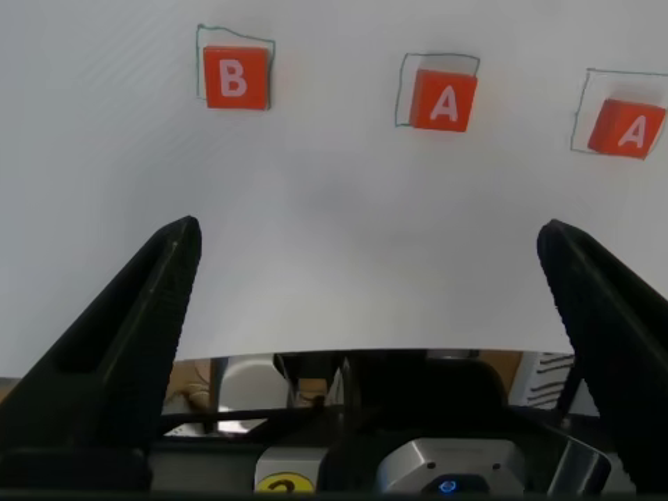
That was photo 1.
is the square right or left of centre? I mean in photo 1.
right
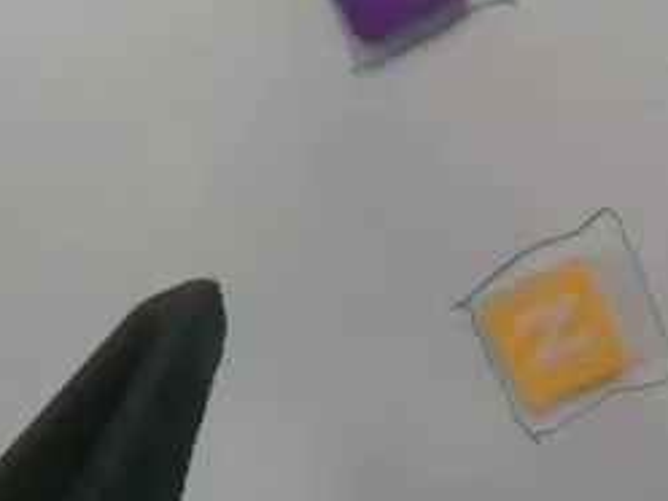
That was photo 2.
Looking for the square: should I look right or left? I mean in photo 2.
right
